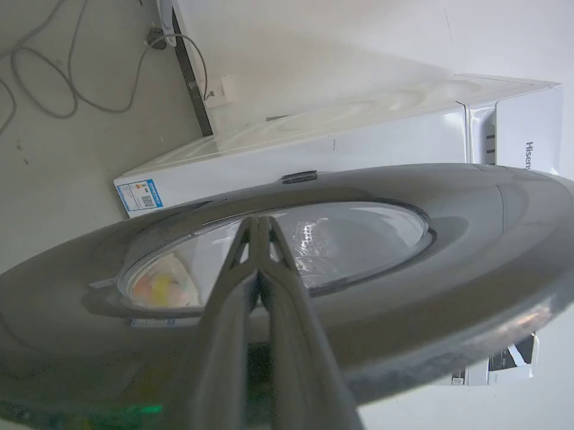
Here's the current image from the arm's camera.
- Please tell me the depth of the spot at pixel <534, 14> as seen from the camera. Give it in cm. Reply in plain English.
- The camera is separated from the spot at pixel <534, 14> by 78.7 cm.
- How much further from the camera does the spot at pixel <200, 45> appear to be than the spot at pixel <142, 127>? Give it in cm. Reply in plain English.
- How much farther the spot at pixel <200, 45> is than the spot at pixel <142, 127> from the camera: 25.1 cm.
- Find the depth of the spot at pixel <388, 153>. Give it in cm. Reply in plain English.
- The photo places the spot at pixel <388, 153> at a depth of 52.0 cm.
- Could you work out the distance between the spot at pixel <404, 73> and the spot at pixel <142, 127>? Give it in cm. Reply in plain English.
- The vector from the spot at pixel <404, 73> to the spot at pixel <142, 127> has a length of 80.1 cm.
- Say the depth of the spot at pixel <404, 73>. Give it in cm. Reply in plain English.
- The depth of the spot at pixel <404, 73> is 91.6 cm.
